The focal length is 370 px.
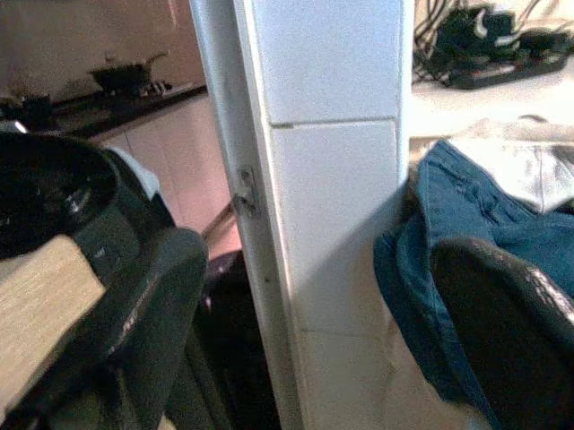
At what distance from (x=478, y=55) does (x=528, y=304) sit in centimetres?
82.4

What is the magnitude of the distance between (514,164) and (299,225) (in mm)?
224

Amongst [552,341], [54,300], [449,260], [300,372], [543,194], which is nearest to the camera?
[552,341]

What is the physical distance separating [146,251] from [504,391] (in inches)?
3.16

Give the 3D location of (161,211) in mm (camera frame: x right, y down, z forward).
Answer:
(-117, -2, 334)

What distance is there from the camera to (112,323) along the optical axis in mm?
60

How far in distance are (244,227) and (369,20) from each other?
235 millimetres

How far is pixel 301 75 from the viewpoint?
1.035 feet

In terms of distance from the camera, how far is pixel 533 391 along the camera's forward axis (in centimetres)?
6.6

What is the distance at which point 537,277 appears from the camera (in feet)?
0.228

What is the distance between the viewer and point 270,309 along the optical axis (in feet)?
1.494

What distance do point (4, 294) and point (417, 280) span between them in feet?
0.817

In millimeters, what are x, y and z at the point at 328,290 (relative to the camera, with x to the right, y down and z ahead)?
(44, 88, 420)

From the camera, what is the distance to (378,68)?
0.298 meters

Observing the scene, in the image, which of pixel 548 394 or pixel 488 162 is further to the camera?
pixel 488 162

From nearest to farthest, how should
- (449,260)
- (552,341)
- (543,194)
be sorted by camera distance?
(552,341)
(449,260)
(543,194)

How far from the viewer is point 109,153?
12.57 inches

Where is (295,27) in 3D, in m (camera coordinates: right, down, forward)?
(0.004, -0.153, 0.297)

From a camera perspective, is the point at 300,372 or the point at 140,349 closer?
the point at 140,349

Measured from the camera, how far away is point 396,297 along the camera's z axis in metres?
0.292

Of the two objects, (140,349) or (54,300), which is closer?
(140,349)

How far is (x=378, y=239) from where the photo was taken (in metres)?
0.318

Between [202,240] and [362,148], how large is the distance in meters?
0.261
